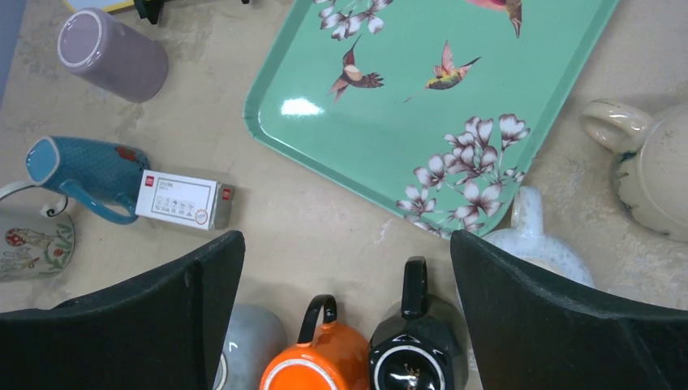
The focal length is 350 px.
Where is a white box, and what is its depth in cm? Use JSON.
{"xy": [187, 201], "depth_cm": 39.7}
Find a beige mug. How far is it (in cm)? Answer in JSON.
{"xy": [646, 137], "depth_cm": 24.5}
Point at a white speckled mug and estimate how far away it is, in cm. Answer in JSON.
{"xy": [522, 240], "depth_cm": 25.2}
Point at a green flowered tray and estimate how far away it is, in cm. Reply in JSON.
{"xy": [409, 91], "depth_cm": 36.7}
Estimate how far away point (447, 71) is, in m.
0.36
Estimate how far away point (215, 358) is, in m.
0.12
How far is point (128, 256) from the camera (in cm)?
46.0
